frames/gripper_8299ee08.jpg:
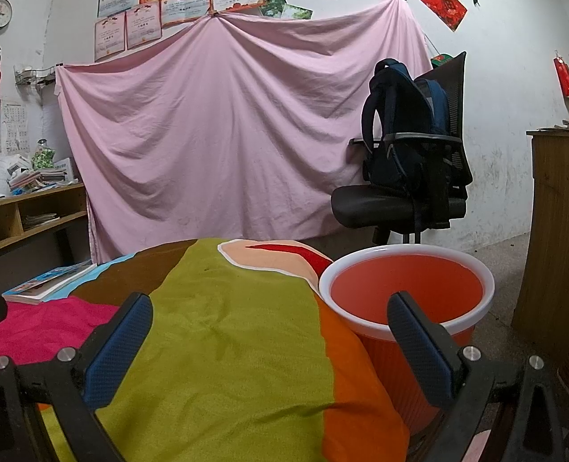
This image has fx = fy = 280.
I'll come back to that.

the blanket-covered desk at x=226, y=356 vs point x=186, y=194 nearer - the blanket-covered desk at x=226, y=356
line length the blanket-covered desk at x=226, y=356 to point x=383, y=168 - 80.9 centimeters
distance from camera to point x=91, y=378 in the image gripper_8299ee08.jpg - 5.6 centimeters
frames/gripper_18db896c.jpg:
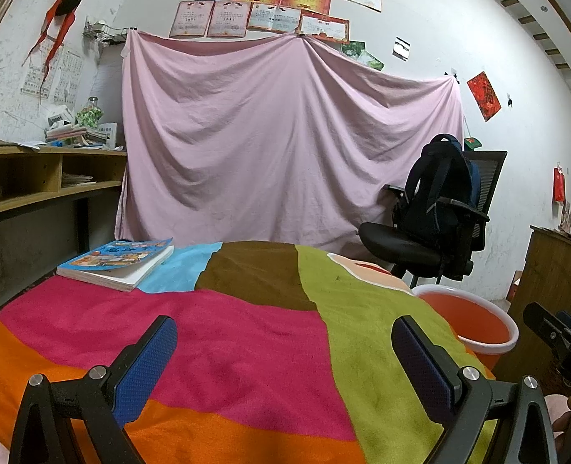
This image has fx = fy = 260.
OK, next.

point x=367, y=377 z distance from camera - 18.5 centimeters
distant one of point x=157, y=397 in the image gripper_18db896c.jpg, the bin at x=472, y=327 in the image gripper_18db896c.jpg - the bin at x=472, y=327 in the image gripper_18db896c.jpg
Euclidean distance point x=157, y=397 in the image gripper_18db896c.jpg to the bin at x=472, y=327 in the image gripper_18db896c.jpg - 66.2 centimeters
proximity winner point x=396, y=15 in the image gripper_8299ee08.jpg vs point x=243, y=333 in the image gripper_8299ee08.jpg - point x=243, y=333 in the image gripper_8299ee08.jpg
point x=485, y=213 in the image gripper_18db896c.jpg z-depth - 75.1 centimeters
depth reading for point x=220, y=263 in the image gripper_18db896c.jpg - 38.7 centimeters
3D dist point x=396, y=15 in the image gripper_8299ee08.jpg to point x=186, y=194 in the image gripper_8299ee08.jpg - 144.0 centimeters
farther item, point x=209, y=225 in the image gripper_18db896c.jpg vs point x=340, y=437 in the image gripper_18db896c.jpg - point x=209, y=225 in the image gripper_18db896c.jpg
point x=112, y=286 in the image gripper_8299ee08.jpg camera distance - 34.5 centimeters
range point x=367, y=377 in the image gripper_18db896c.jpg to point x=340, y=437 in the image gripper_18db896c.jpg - 7.4 centimeters
